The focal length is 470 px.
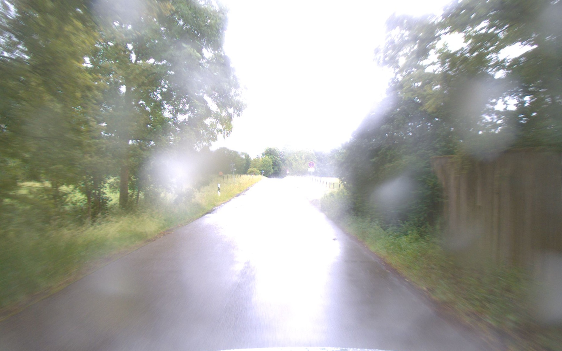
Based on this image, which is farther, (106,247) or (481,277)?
(106,247)

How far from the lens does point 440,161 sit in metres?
11.2

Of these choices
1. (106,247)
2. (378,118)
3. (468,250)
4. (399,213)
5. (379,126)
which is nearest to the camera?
(468,250)

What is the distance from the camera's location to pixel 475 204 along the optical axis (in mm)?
9401

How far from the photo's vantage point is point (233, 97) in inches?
736

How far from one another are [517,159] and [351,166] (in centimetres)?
644

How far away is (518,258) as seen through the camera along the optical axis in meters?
7.63

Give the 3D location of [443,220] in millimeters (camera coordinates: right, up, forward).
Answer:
(3690, -1056, 11057)

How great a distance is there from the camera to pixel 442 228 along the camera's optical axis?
1091 cm

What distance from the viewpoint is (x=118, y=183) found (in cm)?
2193

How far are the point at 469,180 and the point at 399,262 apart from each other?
268 centimetres

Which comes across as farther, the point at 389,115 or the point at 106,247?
the point at 389,115

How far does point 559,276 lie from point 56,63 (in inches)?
327

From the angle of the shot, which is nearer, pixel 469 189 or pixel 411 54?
pixel 411 54

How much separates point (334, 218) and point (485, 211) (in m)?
8.44

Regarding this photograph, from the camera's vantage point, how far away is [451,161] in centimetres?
1058

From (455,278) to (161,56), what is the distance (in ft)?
39.7

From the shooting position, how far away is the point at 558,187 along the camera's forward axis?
6664mm

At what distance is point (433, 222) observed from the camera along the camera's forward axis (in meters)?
11.2

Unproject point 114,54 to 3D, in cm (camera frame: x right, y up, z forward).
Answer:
(-558, 369, 1544)

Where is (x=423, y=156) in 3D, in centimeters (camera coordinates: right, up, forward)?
(366, 42, 1250)

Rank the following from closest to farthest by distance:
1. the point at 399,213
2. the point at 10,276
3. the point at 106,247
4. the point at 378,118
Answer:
the point at 10,276 → the point at 106,247 → the point at 399,213 → the point at 378,118

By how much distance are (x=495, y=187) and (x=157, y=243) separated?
7.20 meters
